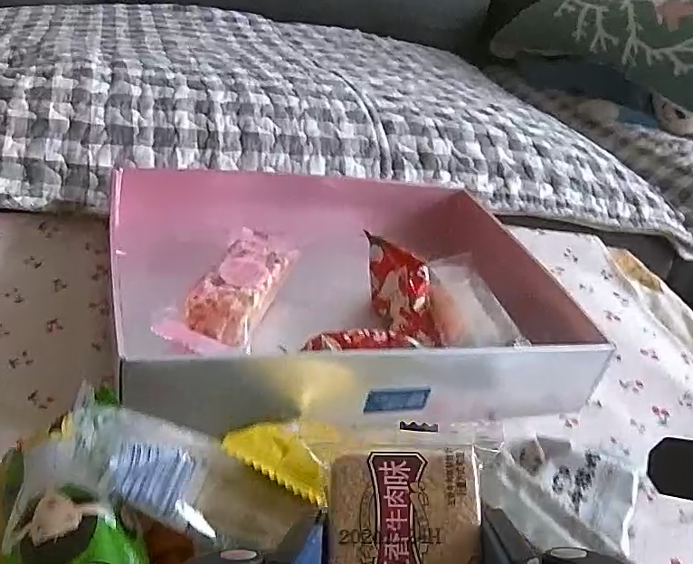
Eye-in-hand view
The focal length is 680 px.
### For my depth test, please say which of the surface at (650,127) and the surface at (498,342) is the farther object.
The surface at (650,127)

### If I'm looking through this camera, how far away is the surface at (18,234) (millimeters)?
About 398 millimeters

### So which is further, the surface at (678,329) or the surface at (43,434)?
The surface at (678,329)

### What's the distance to the surface at (14,299) from the camera position (millimeters)?
About 347 millimeters

### What depth would a depth sensor at the camera report for the surface at (23,295) (millimeters)?
About 353 millimeters

